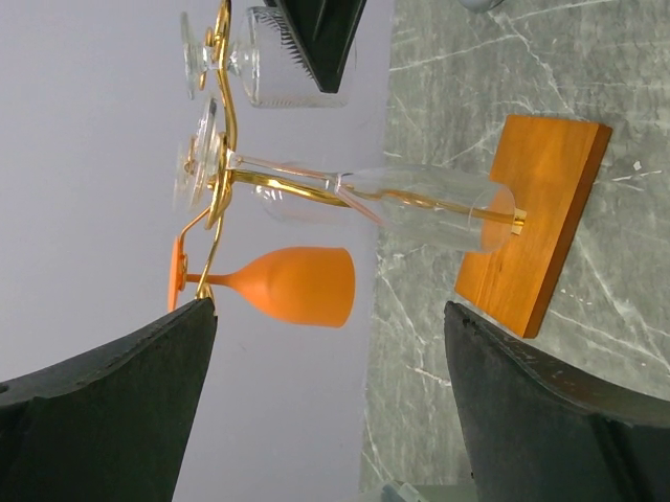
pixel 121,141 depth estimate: 63.9 cm
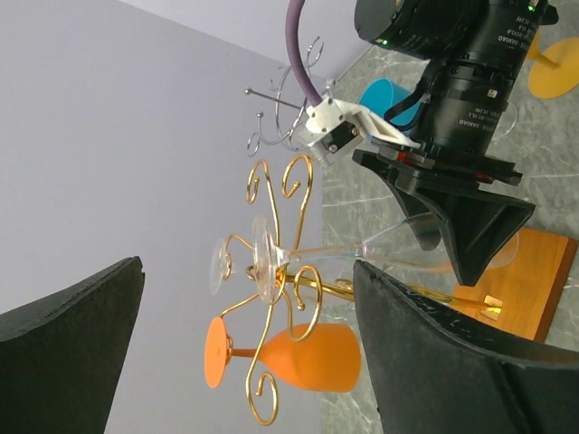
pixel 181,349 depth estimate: 72.2 cm
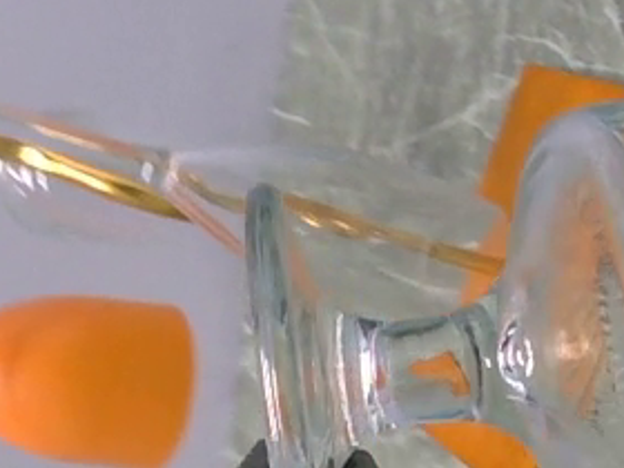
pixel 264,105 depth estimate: 82.1 cm
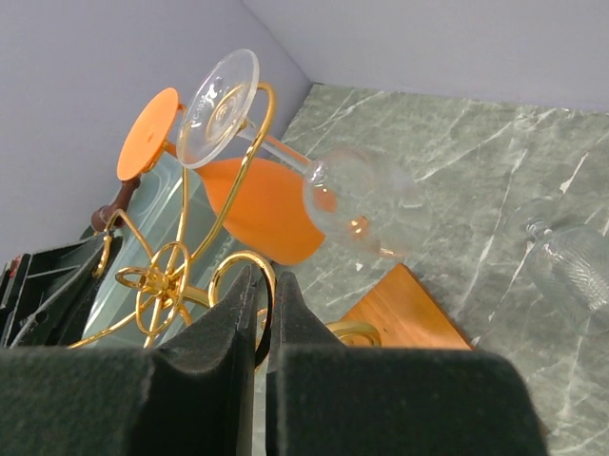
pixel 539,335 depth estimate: 39.9 cm
